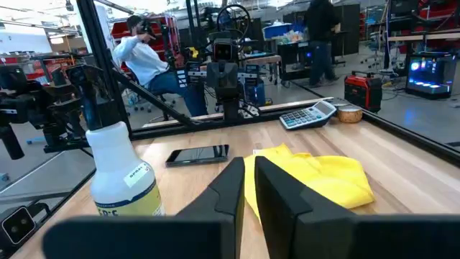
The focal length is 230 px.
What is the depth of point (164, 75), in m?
2.36
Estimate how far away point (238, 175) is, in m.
0.08
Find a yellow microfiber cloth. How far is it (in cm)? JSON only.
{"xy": [331, 173], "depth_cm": 40.9}
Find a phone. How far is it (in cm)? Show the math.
Pixel: (213, 154)
Edge pixels: (167, 159), (227, 152)
Span in the image = √((227 - 167)² + (159 - 152)²) = 60 px
Real span ≈ 15.1 cm
Depth = focal length · real span / span in the image = 230 · 15.1 / 60 = 57.9 cm
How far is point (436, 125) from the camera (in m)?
2.21
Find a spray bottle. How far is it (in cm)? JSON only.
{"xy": [125, 193], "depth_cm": 23.1}
